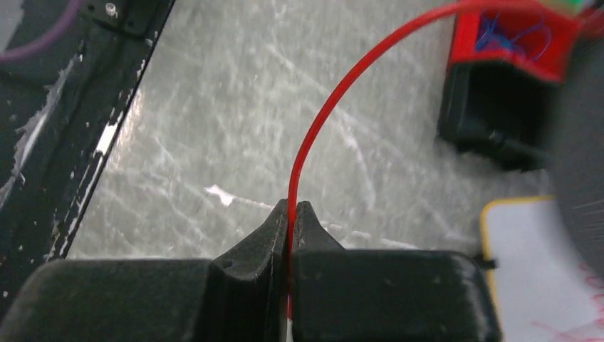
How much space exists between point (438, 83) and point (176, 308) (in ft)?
1.686

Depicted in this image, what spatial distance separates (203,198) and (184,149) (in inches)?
2.33

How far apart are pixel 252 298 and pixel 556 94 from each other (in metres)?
0.559

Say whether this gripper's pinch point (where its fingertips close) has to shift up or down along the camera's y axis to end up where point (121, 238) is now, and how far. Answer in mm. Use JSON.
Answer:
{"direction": "down", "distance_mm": 52}

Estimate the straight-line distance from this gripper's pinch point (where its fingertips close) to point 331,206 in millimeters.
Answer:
246

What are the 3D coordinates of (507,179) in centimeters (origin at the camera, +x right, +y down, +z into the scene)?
(31.8, 1.5, 48.8)

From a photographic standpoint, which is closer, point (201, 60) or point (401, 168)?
point (201, 60)

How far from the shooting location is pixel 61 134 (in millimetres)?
311

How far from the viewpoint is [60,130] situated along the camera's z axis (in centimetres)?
31.1

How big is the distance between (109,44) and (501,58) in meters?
0.485

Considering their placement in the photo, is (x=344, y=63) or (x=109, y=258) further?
(x=344, y=63)

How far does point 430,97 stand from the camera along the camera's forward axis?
1.526 ft

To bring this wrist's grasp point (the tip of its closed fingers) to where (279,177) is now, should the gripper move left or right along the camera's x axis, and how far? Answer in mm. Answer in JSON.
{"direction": "left", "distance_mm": 28}

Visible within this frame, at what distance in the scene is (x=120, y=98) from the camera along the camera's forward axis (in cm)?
33.4

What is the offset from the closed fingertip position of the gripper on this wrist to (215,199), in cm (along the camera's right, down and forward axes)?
(-9.8, 1.5, 20.0)

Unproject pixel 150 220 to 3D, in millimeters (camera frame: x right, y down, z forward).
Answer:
(-166, 54, 326)

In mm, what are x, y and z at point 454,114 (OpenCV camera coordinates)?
(203, -77, 427)

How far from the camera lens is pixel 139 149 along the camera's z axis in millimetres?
332

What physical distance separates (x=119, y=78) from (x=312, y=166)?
239 millimetres

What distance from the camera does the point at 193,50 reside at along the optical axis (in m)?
0.366

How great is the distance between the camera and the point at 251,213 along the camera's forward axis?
359 mm

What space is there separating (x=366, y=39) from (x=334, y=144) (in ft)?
0.552

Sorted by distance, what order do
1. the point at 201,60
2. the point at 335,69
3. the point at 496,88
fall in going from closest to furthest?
the point at 201,60, the point at 335,69, the point at 496,88

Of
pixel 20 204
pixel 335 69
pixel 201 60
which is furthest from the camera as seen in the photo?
pixel 335 69

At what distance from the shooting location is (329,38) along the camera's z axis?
426mm

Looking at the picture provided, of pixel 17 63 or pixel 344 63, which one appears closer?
pixel 17 63

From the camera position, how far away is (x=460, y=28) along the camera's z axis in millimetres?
462
